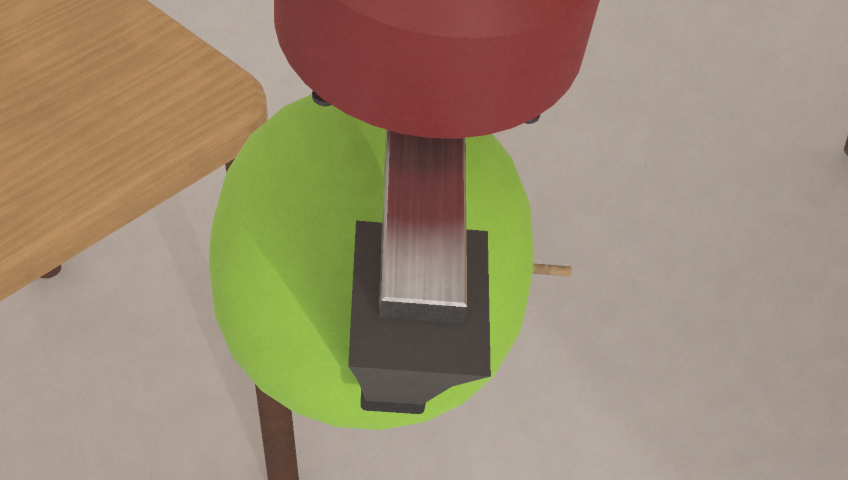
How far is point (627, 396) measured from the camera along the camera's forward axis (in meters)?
1.349

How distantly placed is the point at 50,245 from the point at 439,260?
658 mm

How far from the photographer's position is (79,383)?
4.455 ft

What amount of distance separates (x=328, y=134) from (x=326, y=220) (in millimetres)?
21

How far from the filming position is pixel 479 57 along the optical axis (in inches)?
9.39

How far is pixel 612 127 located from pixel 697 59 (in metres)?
0.171

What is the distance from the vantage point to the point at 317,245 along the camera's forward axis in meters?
0.293

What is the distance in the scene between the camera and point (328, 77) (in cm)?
25.2

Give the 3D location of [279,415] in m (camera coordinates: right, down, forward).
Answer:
(-0.122, 0.148, 1.176)

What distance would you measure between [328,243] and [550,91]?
0.063 m

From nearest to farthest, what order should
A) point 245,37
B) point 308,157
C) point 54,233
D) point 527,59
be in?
point 527,59 < point 308,157 < point 54,233 < point 245,37

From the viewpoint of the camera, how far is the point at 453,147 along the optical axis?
0.852 ft

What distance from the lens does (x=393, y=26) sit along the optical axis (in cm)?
23.4

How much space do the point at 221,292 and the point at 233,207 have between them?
2.0 centimetres

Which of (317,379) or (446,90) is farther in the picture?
(317,379)

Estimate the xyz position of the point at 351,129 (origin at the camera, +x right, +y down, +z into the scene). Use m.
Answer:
(-0.016, -0.024, 0.303)

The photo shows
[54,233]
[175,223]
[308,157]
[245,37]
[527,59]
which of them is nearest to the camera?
[527,59]

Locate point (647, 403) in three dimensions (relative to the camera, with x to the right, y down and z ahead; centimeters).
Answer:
(21.5, 15.7, 134.3)

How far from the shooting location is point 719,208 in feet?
5.016

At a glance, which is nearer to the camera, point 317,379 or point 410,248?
point 410,248

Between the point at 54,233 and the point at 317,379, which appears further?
the point at 54,233

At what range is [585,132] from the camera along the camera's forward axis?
1.615m

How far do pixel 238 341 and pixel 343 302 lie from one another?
0.033m
